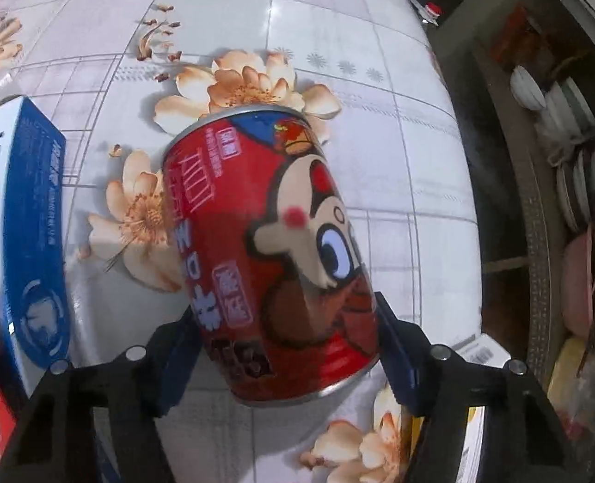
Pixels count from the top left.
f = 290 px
How far does the camera sit from pixel (357, 404), in millimetres? No need to be exact.
138mm.
What's the depth of pixel (379, 92) in this frame, in millimetres? No need to be exact.
183mm.
What's the distance to pixel (286, 9) from the camera position, in millimetres? No need to be exact.
178mm.
